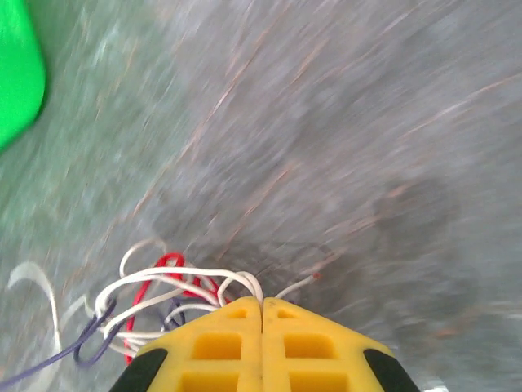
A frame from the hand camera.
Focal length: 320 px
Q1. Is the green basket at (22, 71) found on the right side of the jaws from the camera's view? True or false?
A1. false

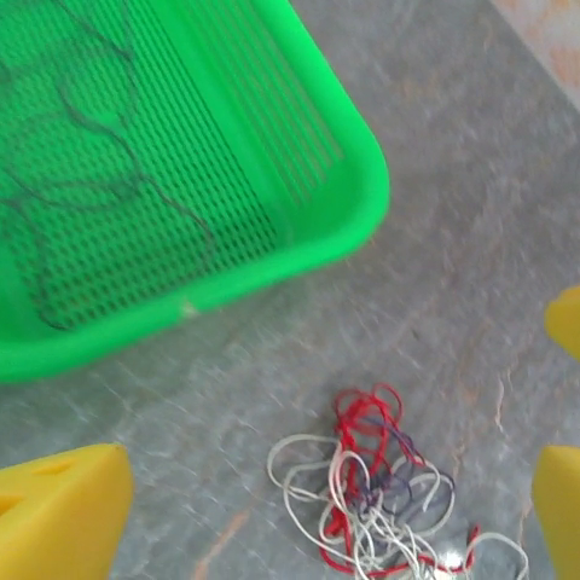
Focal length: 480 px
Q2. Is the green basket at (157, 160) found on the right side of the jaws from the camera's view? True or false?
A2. false

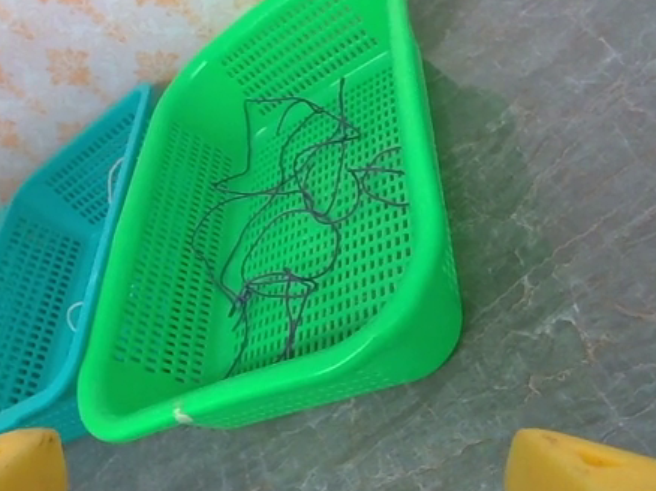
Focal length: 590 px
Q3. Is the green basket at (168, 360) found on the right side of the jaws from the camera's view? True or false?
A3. false

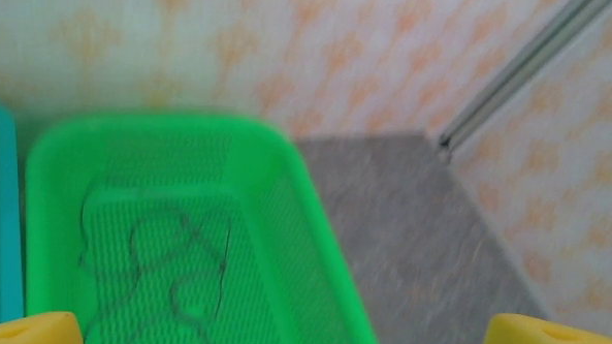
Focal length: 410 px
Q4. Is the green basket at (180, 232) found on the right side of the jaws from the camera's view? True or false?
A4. false

